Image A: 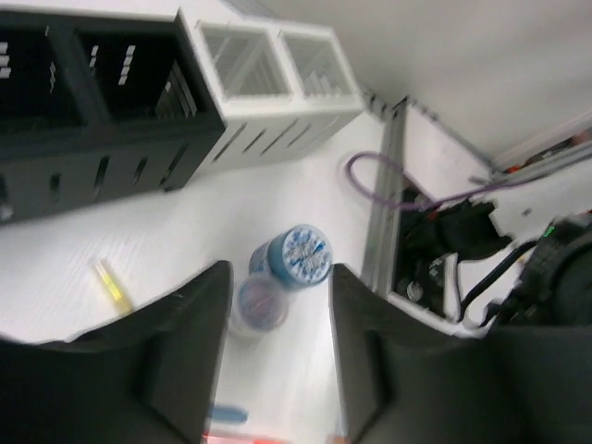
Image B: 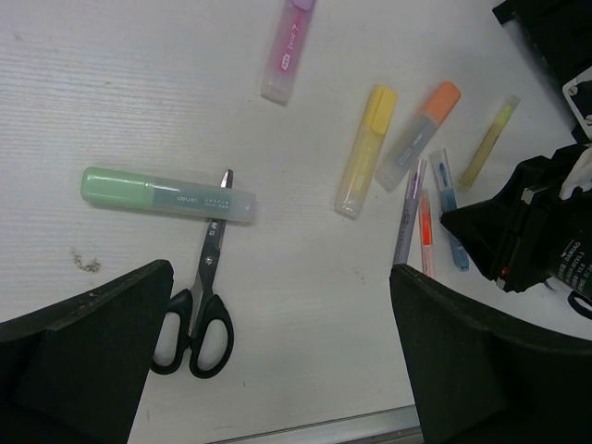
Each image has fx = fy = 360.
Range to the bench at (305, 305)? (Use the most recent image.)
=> The depth is 30 centimetres.
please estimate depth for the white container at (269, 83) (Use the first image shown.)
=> That's 37 centimetres.
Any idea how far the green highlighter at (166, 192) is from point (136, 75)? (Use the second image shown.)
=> 9 centimetres or so.
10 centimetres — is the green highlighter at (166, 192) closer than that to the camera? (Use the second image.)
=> No
